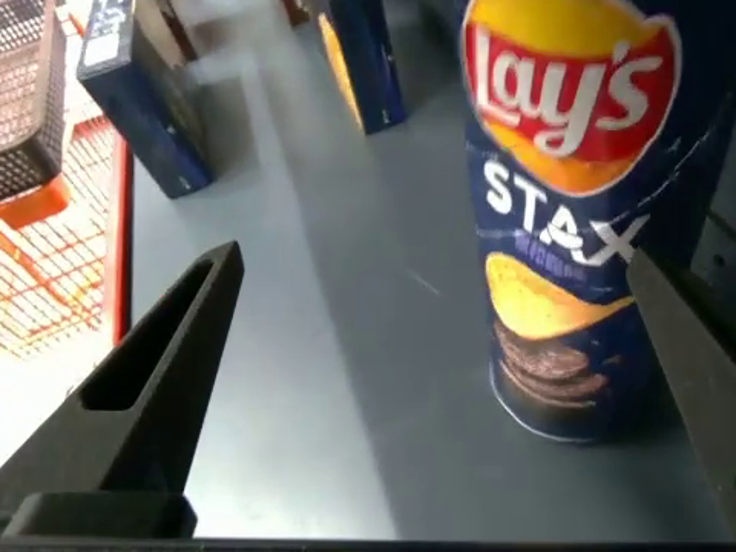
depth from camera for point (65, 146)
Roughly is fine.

72 centimeters

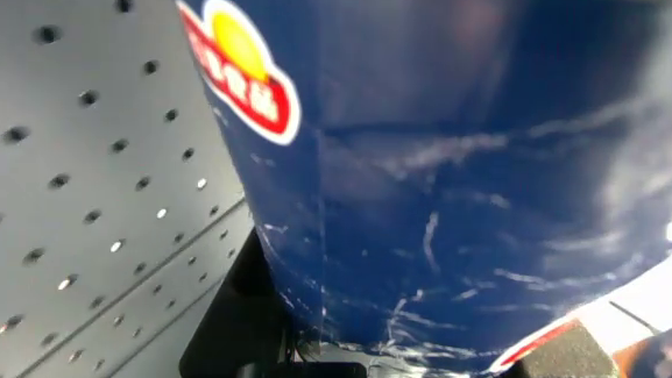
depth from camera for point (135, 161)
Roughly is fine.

16 centimeters

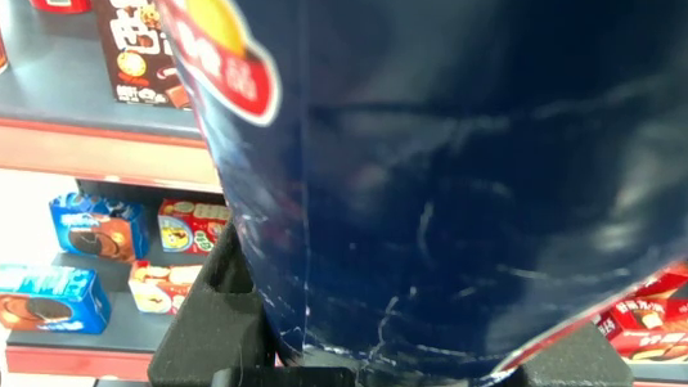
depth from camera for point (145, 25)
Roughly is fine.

30 centimeters

